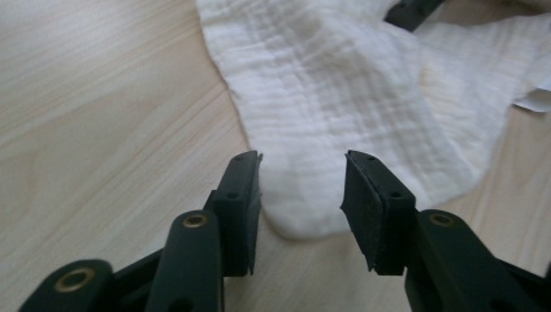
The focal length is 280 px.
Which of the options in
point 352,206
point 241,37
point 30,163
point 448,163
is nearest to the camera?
point 352,206

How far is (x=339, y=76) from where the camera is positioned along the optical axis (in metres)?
0.153

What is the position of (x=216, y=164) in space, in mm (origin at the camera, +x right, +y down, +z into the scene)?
(-27, 4, 131)

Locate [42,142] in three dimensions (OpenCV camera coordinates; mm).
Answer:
(-102, -6, 123)

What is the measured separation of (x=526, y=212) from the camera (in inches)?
5.64

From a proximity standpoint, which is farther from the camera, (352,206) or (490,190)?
(490,190)

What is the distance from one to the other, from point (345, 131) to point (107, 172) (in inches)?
4.38

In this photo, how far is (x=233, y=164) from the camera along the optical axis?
3.61 inches

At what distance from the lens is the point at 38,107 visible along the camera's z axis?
0.130m

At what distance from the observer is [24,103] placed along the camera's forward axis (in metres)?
0.130

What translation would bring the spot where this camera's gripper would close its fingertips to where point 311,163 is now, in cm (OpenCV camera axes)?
(0.8, -0.4, 2.3)

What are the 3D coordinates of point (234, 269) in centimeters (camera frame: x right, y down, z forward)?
(-1.1, 3.0, 7.5)

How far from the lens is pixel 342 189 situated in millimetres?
132

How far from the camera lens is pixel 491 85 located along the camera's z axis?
18.4 centimetres

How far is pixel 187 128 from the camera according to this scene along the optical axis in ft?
0.449

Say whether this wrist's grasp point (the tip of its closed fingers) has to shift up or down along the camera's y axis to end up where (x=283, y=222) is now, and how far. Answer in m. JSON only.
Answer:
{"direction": "down", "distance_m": 0.022}

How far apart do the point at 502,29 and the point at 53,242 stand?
12.00 inches

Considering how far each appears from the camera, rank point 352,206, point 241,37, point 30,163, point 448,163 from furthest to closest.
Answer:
point 241,37, point 448,163, point 30,163, point 352,206

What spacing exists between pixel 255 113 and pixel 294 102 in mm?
21

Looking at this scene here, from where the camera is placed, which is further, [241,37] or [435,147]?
[241,37]

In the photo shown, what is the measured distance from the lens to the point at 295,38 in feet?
0.530

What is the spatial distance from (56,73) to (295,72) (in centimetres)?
12.2

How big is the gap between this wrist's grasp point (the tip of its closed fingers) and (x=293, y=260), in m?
0.036

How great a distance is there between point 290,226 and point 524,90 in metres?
0.186

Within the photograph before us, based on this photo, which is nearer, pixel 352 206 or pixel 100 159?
pixel 352 206

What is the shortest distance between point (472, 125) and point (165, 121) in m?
0.167

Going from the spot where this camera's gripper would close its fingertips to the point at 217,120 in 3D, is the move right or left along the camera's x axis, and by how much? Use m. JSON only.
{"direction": "left", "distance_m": 0.039}
